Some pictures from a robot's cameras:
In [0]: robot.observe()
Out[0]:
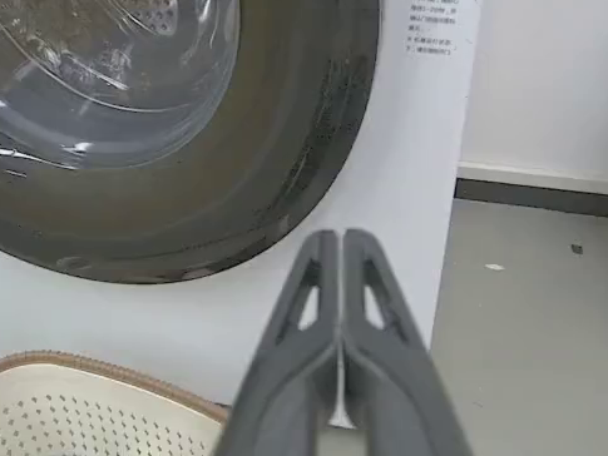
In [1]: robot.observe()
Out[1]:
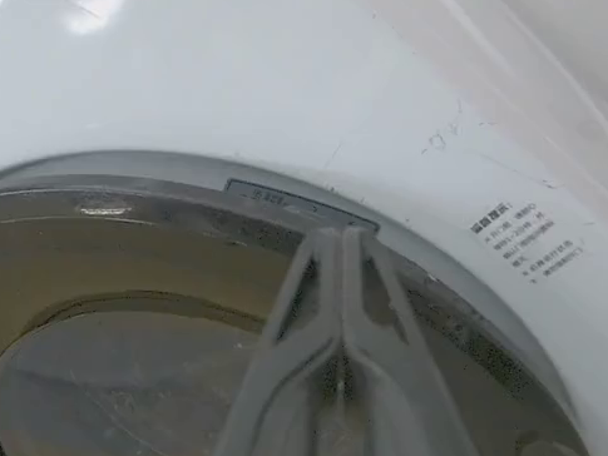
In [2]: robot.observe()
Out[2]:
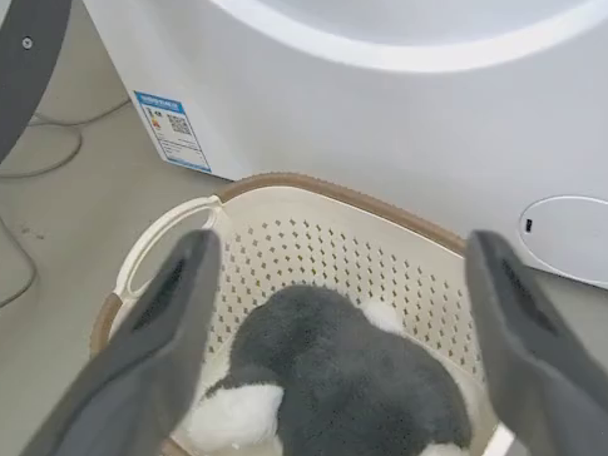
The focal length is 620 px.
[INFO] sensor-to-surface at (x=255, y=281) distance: 60.6 centimeters.
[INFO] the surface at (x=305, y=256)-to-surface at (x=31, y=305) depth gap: 11.5 centimeters.
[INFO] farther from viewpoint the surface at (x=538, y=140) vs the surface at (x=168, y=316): The surface at (x=538, y=140).
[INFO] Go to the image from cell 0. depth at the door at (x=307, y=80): 39.2 centimeters.
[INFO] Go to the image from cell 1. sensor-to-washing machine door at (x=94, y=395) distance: 45.0 centimeters.
